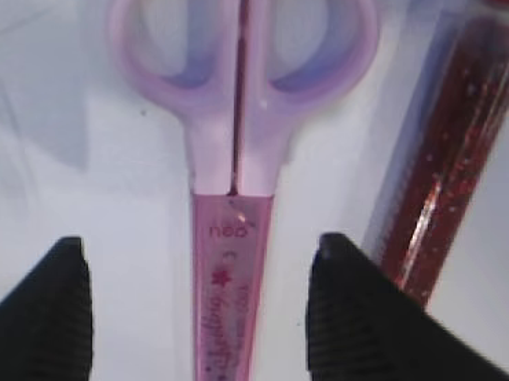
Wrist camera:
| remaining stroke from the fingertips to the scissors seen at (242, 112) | 2.6 cm |
